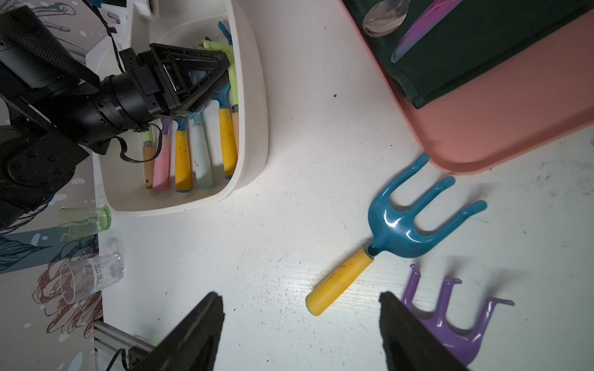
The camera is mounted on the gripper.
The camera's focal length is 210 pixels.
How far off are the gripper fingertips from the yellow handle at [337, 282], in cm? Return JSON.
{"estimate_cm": 16.2}

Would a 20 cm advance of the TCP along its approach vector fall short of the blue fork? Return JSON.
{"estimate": false}

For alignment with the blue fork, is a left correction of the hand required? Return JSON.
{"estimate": false}

